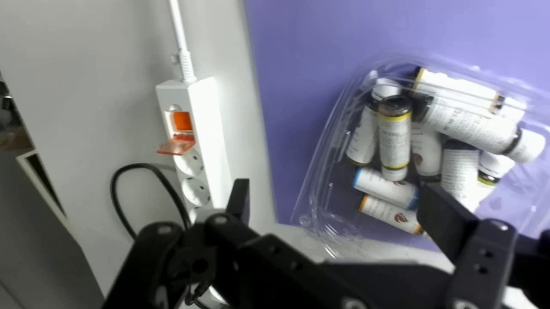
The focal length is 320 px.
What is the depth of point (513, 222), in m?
0.281
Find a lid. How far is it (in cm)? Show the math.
Position in the image: (495, 164)
Edge pixels: (479, 160), (509, 169)
Size in pixels = √((509 - 479)² + (169 - 160)²) = 31 px
Actual size ≈ 2.3 cm
Depth = focal length · actual size / size in pixels = 320 · 2.3 / 31 = 23.7 cm
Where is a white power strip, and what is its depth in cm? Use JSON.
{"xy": [201, 165], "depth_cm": 36.5}
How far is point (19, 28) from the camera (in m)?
0.443
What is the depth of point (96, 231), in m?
0.621
